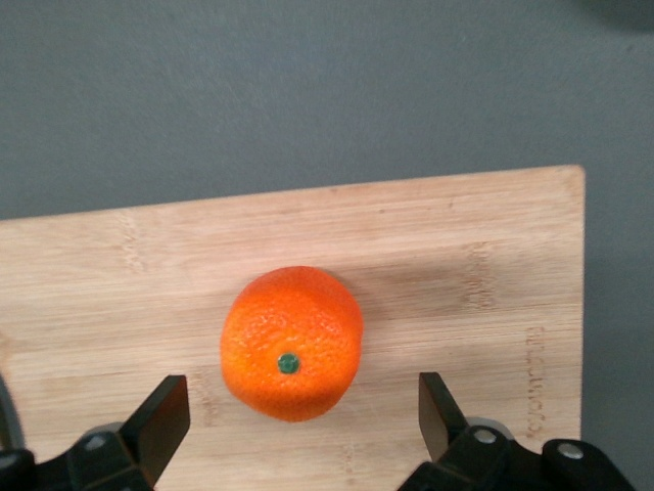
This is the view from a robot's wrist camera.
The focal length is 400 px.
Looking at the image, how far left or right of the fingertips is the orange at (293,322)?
0.5 centimeters to the left
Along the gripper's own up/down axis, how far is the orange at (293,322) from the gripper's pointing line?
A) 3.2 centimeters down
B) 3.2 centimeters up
B
